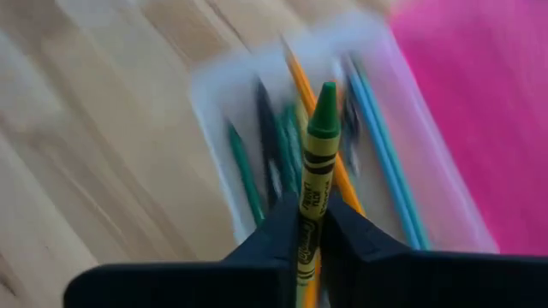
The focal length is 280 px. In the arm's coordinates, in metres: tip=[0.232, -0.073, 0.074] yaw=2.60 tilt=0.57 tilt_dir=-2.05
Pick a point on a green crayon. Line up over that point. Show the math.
Green crayon: pixel (317, 171)
Where the gripper would land: (306, 203)
Gap right in the picture ≈ 0.000 m
Gap up in the picture ≈ 0.007 m
Picture right, in the arm's axes = (cos(yaw), sin(yaw)) = (cos(2.60), sin(2.60)) = (-0.857, 0.516)
Picture up, in the arm's axes = (-sin(yaw), cos(yaw)) = (-0.516, -0.857)
Move = gap right × picture right + gap up × picture up = 0.000 × (-0.857, 0.516) + 0.007 × (-0.516, -0.857) = (-0.004, -0.006) m
New position = tip + move = (0.232, -0.073) + (-0.004, -0.006) = (0.228, -0.079) m
Length of the move = √((-0.004)² + (-0.006)²) = 0.007 m
Lined up already (within 0.02 m)? 0.007 < 0.02, so yes
